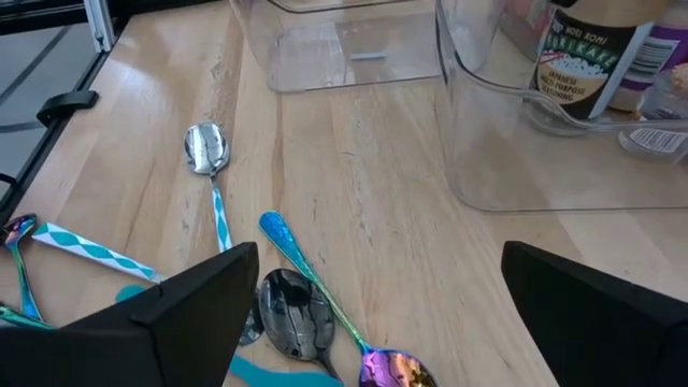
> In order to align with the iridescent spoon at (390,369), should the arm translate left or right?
Looks like right.
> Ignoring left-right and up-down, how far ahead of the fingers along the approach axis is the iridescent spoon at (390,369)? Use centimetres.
3.8 centimetres more.
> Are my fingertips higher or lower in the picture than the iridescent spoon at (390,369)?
In the picture, the fingertips appear higher than the iridescent spoon at (390,369).
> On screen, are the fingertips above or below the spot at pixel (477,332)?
In the picture, the fingertips are above the spot at pixel (477,332).
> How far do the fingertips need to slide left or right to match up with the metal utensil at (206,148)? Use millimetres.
That's 129 millimetres to the left.
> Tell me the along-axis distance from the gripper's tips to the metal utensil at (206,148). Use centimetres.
19.2 centimetres.
